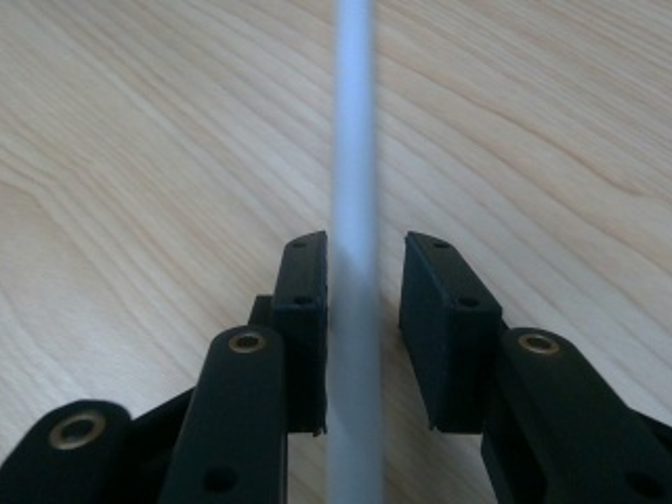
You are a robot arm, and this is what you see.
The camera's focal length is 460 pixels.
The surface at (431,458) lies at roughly 10.3 centimetres from the camera.
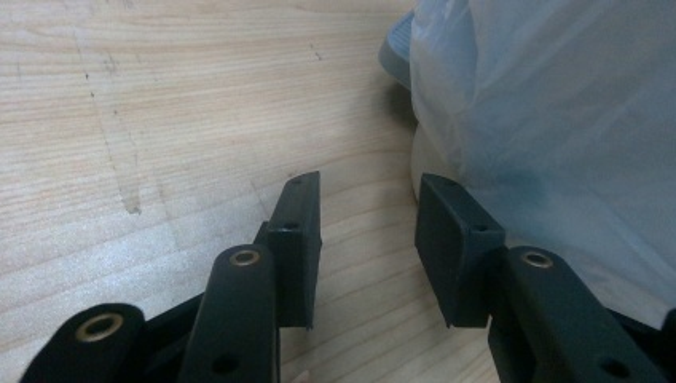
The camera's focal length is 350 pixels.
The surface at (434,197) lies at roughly 9.1 centimetres from the camera.
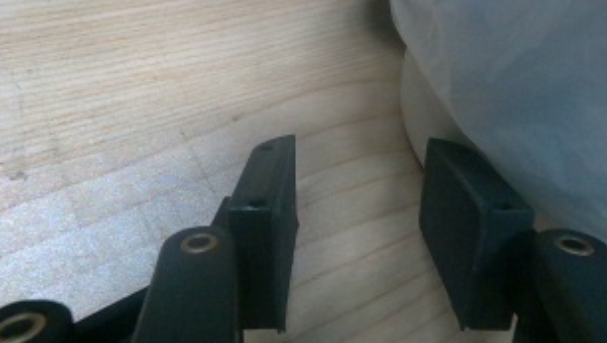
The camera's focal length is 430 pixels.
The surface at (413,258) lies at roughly 11.3 centimetres from the camera.
